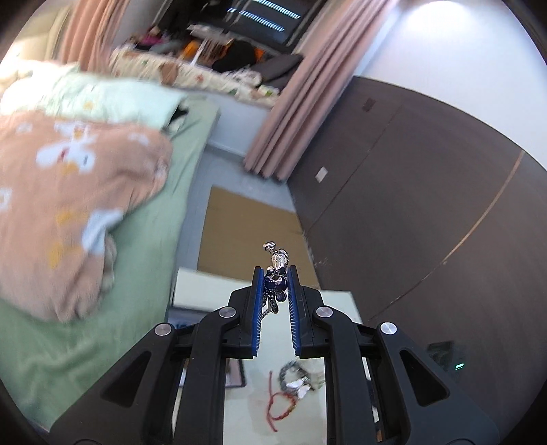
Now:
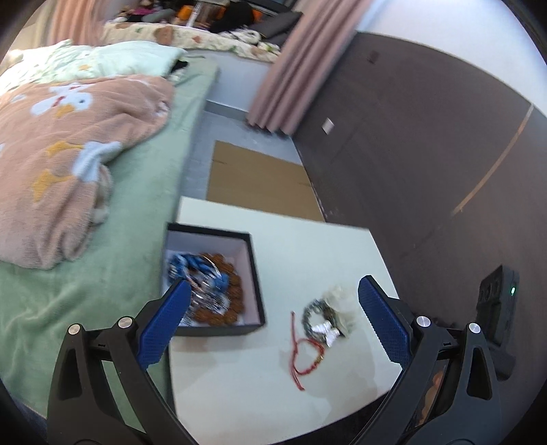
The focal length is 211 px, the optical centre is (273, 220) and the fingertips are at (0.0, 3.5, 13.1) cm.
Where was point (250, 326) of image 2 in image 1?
[234, 386]
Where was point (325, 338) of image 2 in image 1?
[297, 392]
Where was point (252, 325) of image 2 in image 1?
[235, 385]
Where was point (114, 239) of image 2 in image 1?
[121, 305]
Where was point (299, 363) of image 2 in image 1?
[274, 411]
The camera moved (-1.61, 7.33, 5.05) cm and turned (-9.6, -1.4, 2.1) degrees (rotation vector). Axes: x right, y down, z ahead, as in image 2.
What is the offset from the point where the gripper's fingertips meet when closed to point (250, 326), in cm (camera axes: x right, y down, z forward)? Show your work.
Same point in image 1: (234, 386)
Lens distortion: too large to triangulate
Depth ≈ 18.4 cm
Right of the camera ≈ -2.2 cm
Down from the camera ≈ 10.3 cm
Offset = (right, down, depth) − fingertips = (-2.2, 10.3, 18.4) − (0.0, 3.5, 13.1) = (-2.2, 6.8, 5.3) cm
Between the fingers? no
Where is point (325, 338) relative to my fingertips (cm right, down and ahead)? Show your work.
Same point in image 1: (297, 392)
Lens distortion: too large to triangulate
Depth ≈ 25.9 cm
Right of the camera ≈ 7.4 cm
Down from the camera ≈ 16.8 cm
Offset = (right, down, depth) − fingertips = (7.4, 16.8, 25.9) − (0.0, 3.5, 13.1) = (7.4, 13.3, 12.8) cm
Between the fingers? no
